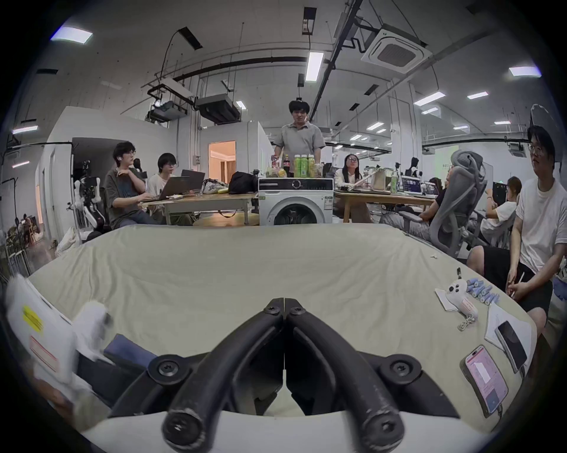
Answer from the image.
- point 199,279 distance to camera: 41 centimetres.
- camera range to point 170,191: 111 centimetres.
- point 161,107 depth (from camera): 341 centimetres.
